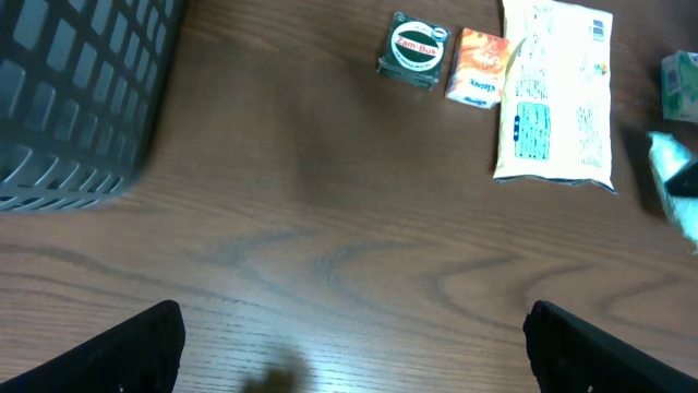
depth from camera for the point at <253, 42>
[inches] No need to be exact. 15 inches.
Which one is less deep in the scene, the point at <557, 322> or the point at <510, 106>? The point at <557, 322>.
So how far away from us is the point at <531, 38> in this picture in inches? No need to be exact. 15 inches.
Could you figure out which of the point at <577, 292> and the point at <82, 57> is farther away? The point at <577, 292>.
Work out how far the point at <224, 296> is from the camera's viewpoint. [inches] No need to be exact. 13 inches.
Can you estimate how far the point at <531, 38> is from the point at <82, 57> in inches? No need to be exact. 16 inches.
